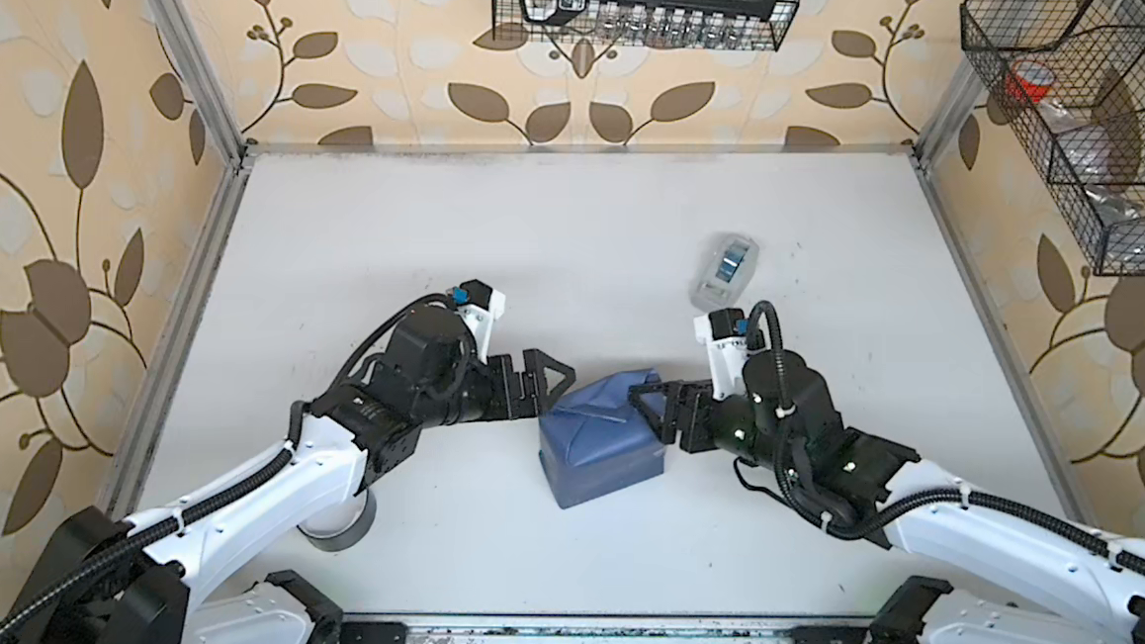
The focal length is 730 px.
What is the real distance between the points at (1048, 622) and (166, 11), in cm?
119.8
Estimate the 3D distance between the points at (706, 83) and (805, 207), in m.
0.26
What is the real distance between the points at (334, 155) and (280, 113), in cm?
11.1
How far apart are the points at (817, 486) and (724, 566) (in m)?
0.26
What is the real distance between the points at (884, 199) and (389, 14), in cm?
83.6
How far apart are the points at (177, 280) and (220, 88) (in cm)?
31.3
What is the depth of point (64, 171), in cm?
84.5
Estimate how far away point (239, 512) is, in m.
0.49
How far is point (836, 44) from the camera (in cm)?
110.0
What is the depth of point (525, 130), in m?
1.24
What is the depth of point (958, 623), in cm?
61.5
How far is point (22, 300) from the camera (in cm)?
78.3
